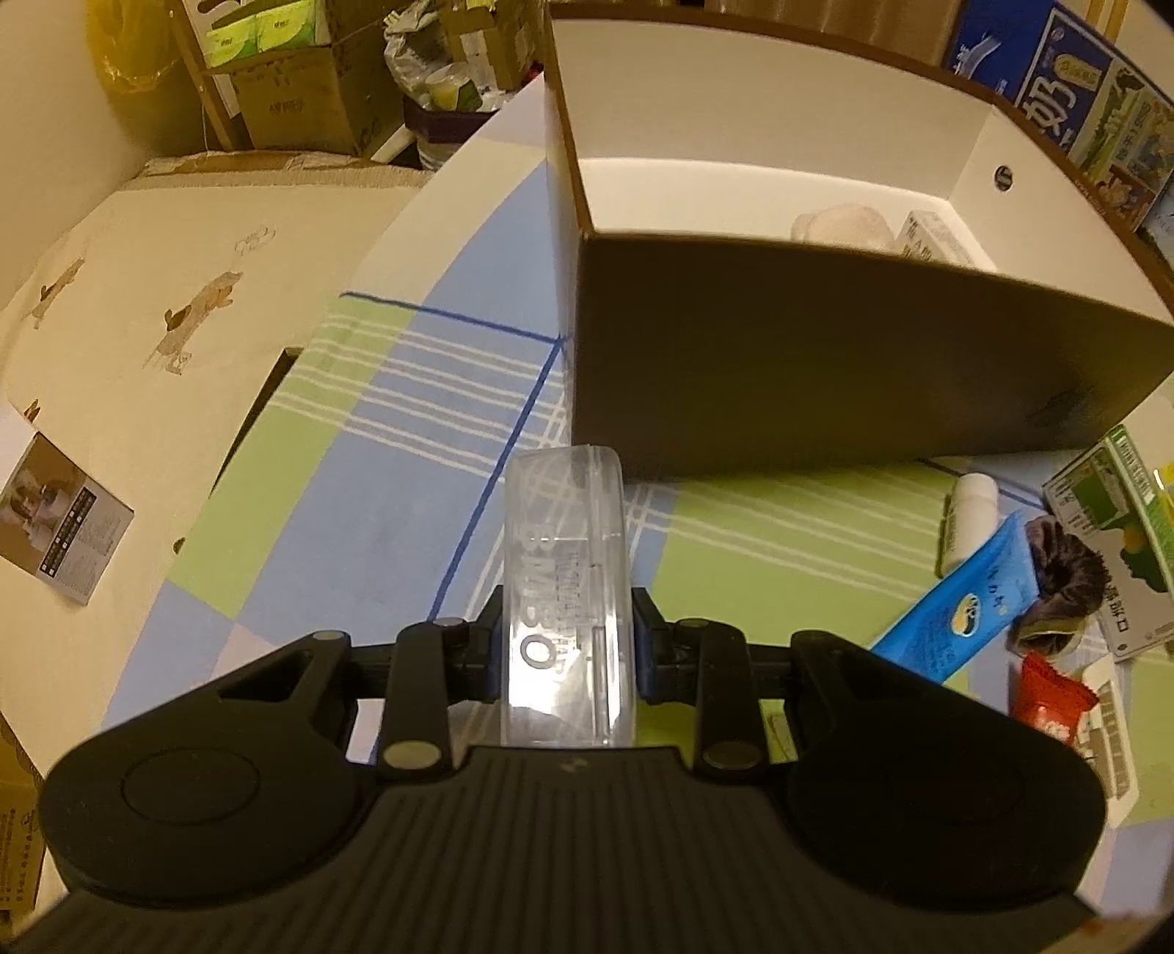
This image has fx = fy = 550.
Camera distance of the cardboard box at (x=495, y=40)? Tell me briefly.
Maybe 73.7 cm.

